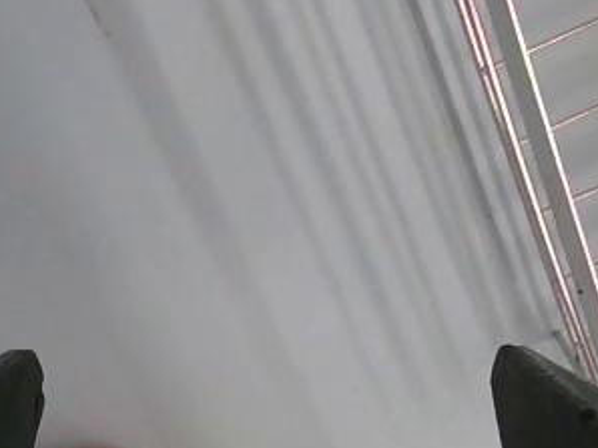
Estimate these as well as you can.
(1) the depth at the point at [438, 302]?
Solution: ~33.7 cm.
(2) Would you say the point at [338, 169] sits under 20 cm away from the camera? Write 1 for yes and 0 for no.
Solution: 0
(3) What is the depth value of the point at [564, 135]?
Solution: ~32.7 cm.
